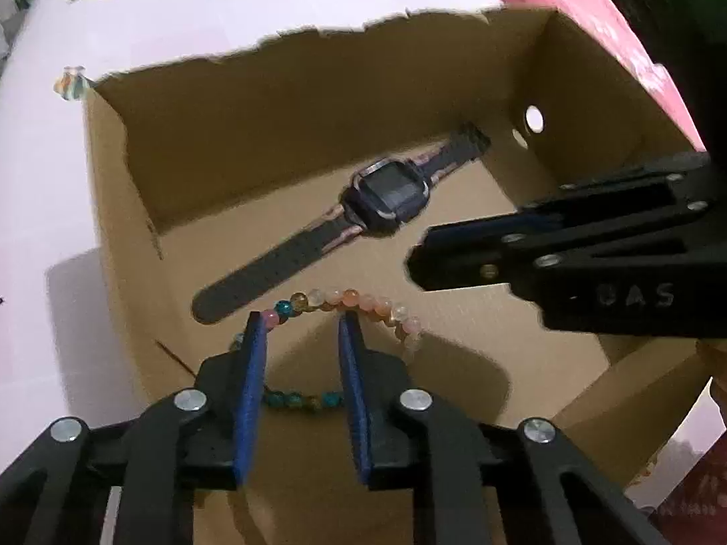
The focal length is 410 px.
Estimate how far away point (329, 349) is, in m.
0.21
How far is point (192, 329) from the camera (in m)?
0.21
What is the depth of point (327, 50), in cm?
18.7
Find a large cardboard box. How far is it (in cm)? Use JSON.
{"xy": [213, 159], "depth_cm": 21.5}
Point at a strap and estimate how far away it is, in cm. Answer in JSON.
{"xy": [331, 231], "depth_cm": 23.9}
